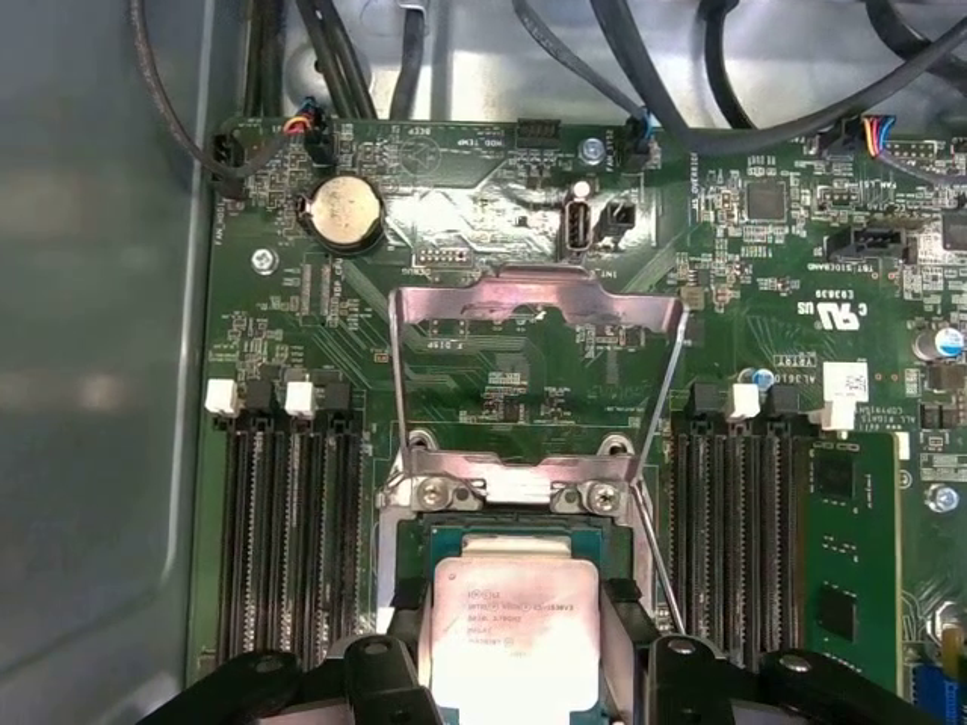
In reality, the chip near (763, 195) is 11 mm wide.
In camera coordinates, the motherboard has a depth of 171 mm.
